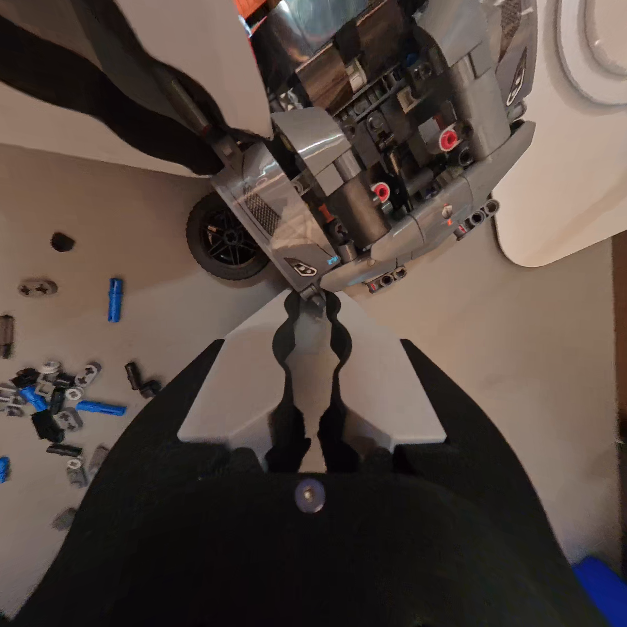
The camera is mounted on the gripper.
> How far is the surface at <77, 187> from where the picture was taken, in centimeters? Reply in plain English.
The surface at <77, 187> appears at a camera distance of 12.6 cm.
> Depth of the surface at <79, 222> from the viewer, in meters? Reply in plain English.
Along the camera's viewing axis, the surface at <79, 222> is 0.131 m out.
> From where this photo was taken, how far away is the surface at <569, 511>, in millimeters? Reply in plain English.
The z-distance from the camera to the surface at <569, 511> is 253 mm.
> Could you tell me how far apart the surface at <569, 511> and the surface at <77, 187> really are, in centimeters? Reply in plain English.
A string stretched from the surface at <569, 511> to the surface at <77, 187> would measure 45.5 cm.
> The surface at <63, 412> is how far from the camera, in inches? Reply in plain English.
The surface at <63, 412> lies at roughly 6.0 in from the camera.
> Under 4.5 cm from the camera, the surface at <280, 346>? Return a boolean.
False
